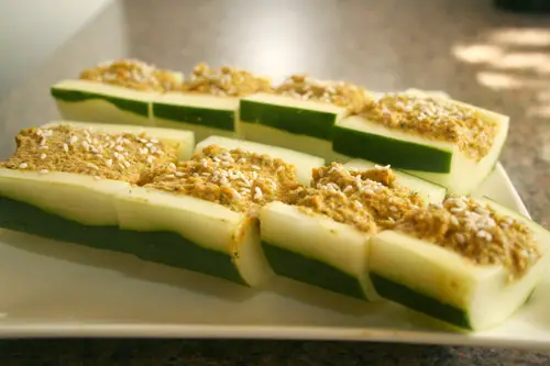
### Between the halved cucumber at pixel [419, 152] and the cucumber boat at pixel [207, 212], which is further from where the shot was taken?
I think the halved cucumber.

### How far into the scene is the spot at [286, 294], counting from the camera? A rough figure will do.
Somewhere near 12in.

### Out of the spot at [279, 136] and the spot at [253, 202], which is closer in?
the spot at [253, 202]

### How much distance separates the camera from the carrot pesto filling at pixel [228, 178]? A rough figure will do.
It's about 12in away.

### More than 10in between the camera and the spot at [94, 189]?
Yes.

